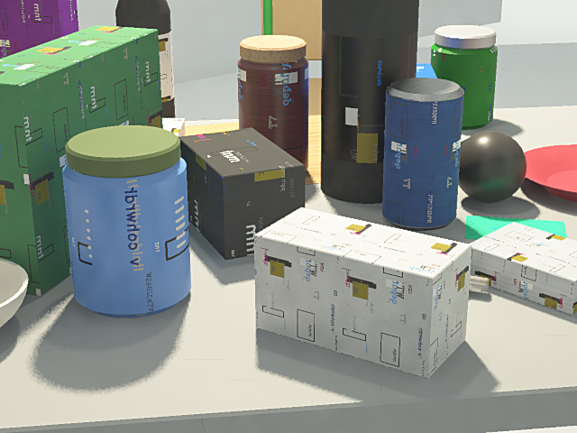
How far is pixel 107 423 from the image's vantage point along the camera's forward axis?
605 mm

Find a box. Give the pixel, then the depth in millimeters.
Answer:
(529, 265), 745 millimeters

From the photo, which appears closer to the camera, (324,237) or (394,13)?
(324,237)

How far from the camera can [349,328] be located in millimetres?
669

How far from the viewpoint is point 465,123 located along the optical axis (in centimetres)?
115.4

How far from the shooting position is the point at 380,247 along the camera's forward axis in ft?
2.185

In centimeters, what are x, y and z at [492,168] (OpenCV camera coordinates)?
(18.3, -4.3, 90.4)

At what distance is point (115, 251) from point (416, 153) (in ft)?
0.928

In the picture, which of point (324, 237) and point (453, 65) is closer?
point (324, 237)

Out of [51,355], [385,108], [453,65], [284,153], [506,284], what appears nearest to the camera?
[51,355]

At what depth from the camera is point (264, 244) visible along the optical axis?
685 millimetres

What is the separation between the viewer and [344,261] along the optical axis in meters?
0.654

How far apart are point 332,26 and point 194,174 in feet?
0.596

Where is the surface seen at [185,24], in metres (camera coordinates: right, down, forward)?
(-0.495, -0.919, 4.845)

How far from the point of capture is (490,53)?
1134 mm

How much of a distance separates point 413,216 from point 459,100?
10.6 centimetres

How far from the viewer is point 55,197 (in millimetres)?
763

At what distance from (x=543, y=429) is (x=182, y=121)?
4.396 ft
